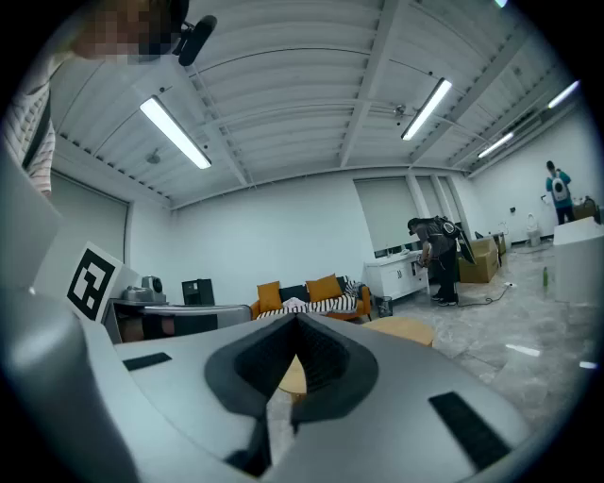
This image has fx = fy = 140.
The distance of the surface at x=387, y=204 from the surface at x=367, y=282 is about 1.77 meters.
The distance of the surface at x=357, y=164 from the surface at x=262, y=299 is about 3.08 meters.
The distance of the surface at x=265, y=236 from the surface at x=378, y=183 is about 2.74 meters.
